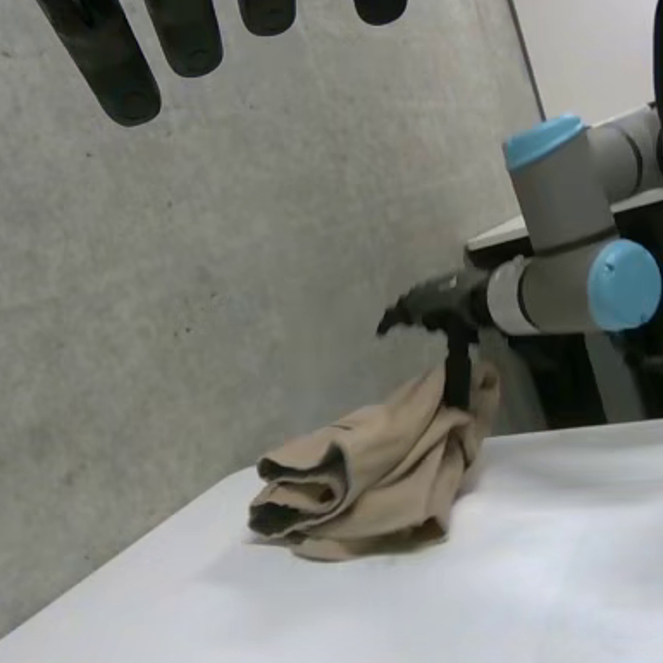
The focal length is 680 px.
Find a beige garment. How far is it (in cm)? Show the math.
Position in the image: (379, 472)
Endpoints: (273, 542), (494, 414)
Apparent span = sqrt((494 - 273)^2 + (542 - 414)^2) = 255 px
True span: about 24.8 cm
Distance = focal length * true span / apparent span = 680 * 24.8 / 255 = 66.1 cm
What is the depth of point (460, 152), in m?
1.917
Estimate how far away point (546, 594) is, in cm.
45.1
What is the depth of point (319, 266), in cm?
122.7
